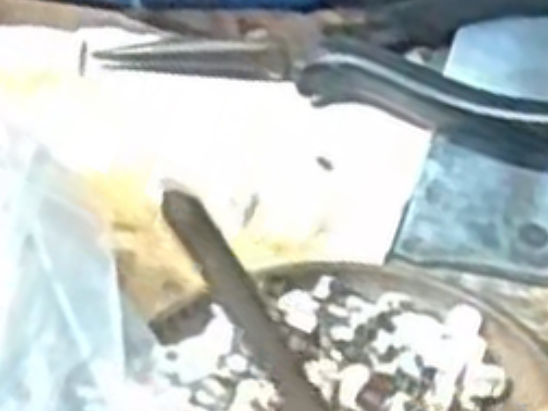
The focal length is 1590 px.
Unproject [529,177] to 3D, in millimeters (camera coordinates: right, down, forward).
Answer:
(68, -8, 421)

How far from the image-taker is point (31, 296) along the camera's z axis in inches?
13.75

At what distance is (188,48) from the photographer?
46.7 cm

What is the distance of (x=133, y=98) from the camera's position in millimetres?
462

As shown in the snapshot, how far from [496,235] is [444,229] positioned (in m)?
0.014

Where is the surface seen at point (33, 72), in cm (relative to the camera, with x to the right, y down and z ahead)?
(-7.2, -4.0, 47.6)

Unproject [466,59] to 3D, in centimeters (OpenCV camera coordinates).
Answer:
(5.6, -4.3, 46.1)

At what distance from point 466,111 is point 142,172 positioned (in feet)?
0.298

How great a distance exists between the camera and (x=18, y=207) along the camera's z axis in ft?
1.195

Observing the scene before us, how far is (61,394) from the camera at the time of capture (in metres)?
0.339

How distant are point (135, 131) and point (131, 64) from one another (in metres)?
0.027

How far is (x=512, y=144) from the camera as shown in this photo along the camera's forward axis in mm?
424

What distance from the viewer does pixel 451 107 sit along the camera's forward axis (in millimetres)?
427

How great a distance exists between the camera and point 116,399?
345mm

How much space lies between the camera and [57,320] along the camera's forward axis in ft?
1.141

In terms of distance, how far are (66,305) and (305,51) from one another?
0.129 meters
